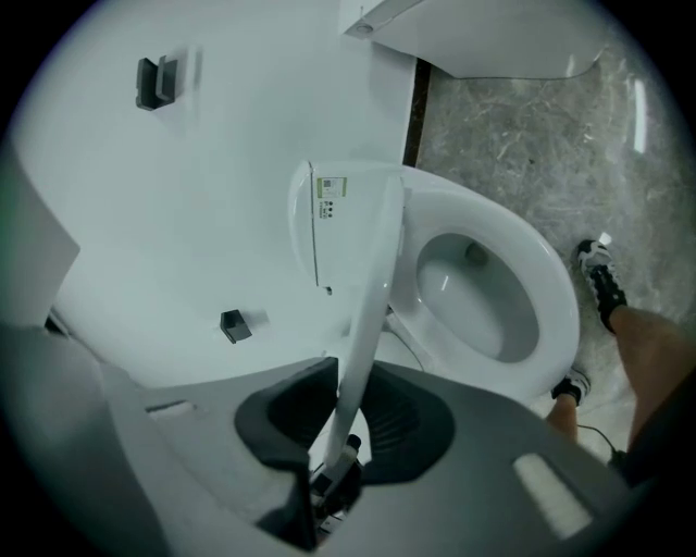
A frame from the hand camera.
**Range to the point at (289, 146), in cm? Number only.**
49.6

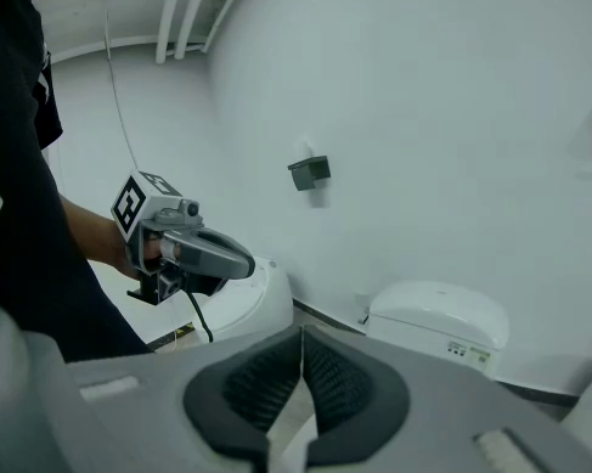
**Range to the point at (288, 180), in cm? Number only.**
109.2

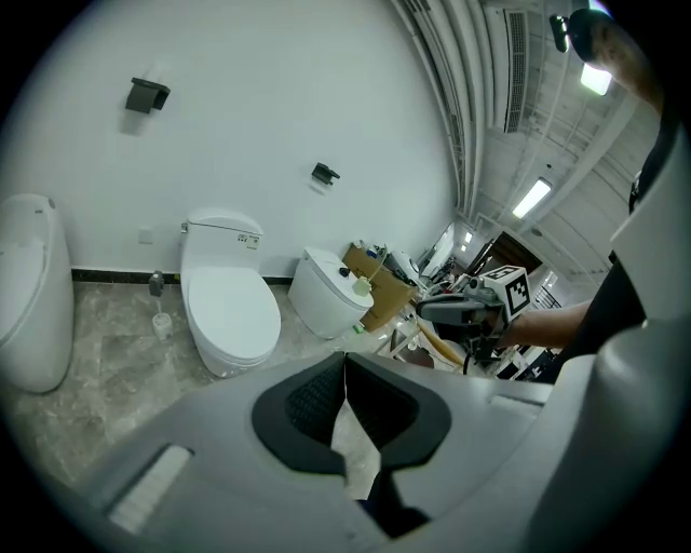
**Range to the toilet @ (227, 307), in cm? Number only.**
54.0

